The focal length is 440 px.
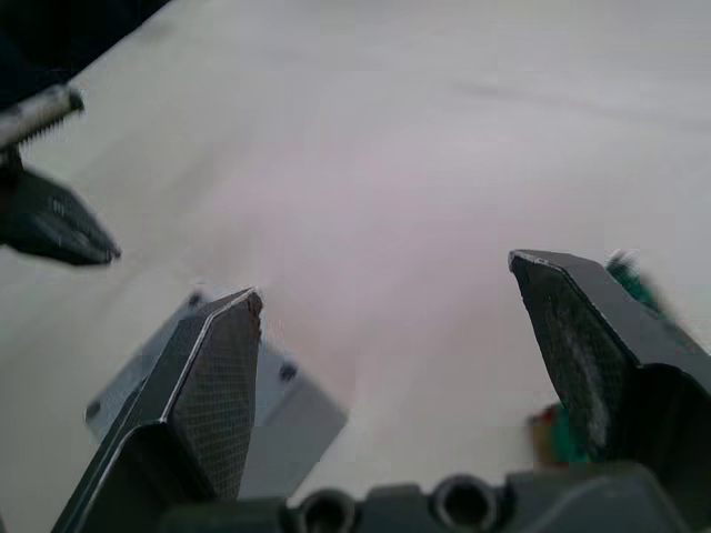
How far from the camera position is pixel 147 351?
201 millimetres

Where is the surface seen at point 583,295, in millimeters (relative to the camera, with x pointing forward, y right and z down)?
(70, 37, 5)

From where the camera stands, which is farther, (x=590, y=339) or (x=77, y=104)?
(x=77, y=104)

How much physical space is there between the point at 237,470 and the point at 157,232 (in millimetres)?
295

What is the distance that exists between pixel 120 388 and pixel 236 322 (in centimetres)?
14.2

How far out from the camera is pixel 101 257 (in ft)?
0.60

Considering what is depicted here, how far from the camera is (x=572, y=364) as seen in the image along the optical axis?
0.246 ft

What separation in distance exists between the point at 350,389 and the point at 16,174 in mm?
178

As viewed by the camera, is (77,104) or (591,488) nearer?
(591,488)

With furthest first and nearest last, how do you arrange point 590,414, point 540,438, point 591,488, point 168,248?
point 168,248, point 540,438, point 590,414, point 591,488

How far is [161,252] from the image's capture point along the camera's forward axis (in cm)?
31.7

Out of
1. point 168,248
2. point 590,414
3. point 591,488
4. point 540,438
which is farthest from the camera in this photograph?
point 168,248

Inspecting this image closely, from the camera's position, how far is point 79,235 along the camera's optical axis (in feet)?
0.59

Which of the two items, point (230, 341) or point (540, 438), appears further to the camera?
point (540, 438)

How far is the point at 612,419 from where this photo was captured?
0.209ft

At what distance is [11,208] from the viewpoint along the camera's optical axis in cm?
17.7

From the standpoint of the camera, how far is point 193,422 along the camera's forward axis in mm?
64

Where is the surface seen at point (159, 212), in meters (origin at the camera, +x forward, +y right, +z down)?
(0.346, -0.157, -0.041)

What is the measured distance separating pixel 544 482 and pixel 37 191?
21.4cm

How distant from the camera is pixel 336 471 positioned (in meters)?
0.19

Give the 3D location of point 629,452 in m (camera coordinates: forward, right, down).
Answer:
(0.063, 0.041, 0.028)

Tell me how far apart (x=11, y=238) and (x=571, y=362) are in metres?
0.21
